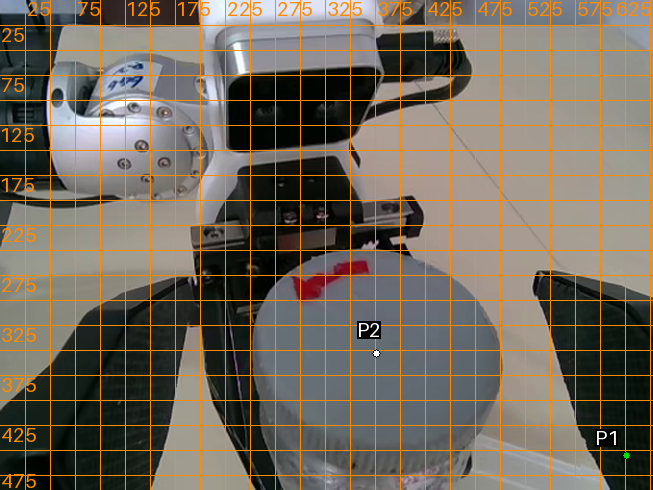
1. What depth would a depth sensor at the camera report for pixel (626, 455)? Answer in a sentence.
The camera depth at pixel (626, 455) is 0.074 meters.
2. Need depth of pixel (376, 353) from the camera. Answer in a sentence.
From where the picture was taken, pixel (376, 353) is about 0.088 meters away.
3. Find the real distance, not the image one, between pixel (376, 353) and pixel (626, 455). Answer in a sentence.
The estimated distance from pixel (626, 455) to pixel (376, 353) is 0.041 meters.
